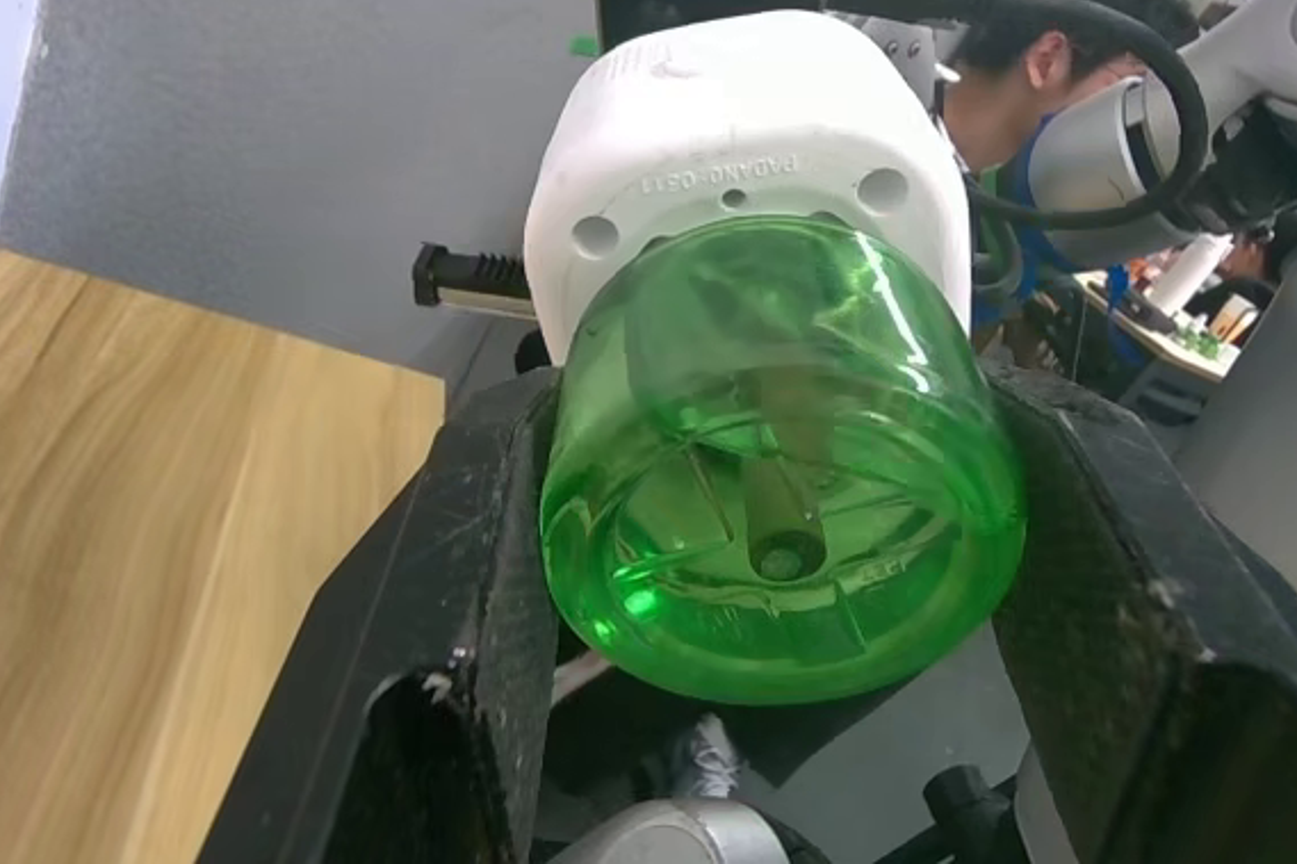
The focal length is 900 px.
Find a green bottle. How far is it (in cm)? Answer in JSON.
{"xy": [782, 504], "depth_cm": 7.9}
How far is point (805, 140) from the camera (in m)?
0.096
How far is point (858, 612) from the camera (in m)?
0.085
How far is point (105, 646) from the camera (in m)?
0.331
